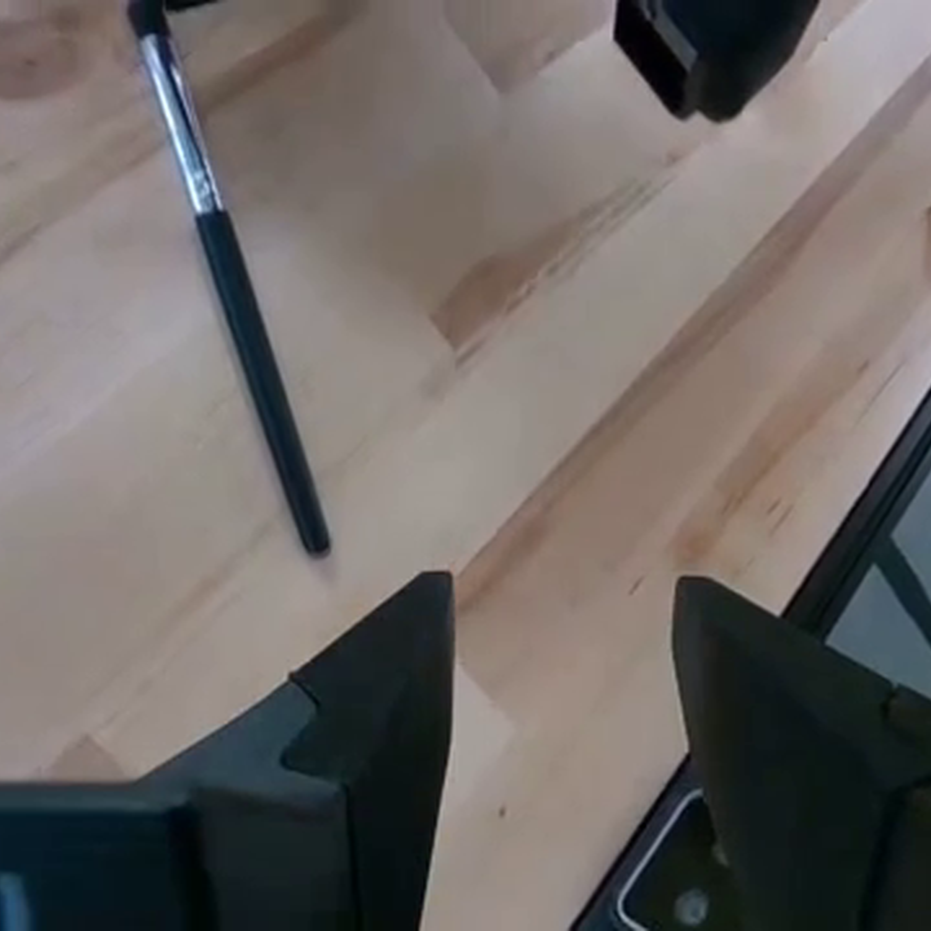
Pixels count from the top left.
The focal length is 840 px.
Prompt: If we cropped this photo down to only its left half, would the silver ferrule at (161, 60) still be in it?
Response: yes

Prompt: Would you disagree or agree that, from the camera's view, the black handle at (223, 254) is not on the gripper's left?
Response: disagree

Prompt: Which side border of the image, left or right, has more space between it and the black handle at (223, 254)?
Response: right

